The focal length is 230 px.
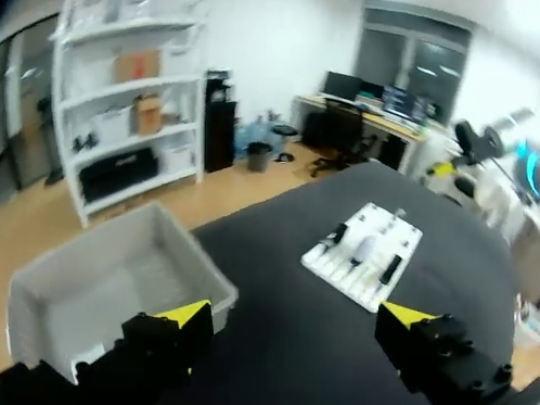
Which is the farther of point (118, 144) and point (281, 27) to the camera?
point (281, 27)

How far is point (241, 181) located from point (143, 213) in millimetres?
1777

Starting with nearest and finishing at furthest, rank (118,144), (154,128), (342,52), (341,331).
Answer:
(341,331) < (118,144) < (154,128) < (342,52)

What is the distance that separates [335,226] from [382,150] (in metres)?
2.185

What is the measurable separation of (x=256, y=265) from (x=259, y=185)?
1746 millimetres

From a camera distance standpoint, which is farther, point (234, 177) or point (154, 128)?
point (234, 177)

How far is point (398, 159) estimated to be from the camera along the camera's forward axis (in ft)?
6.951

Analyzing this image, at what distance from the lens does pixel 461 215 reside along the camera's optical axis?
59.3 centimetres

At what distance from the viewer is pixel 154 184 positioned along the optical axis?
5.738ft

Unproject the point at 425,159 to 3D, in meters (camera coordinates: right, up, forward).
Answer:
(1.839, 0.564, 2.243)

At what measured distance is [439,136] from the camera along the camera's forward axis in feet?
6.701

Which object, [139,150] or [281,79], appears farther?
[281,79]

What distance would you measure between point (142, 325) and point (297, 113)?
10.303 ft

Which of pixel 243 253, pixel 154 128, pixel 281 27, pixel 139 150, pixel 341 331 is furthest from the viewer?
pixel 281 27

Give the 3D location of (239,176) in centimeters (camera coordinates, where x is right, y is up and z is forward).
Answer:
(-30.1, 25.4, 219.9)

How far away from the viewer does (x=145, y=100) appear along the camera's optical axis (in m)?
1.308

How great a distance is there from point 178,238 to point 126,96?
1.808 m

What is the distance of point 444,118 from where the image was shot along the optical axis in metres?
2.143

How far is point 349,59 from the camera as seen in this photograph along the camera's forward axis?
9.389ft

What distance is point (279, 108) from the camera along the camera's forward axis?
2.697m

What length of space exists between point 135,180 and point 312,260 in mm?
1781

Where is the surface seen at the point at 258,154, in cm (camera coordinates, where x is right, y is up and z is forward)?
(-11.5, 46.4, 219.1)

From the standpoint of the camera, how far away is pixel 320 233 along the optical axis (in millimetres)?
448
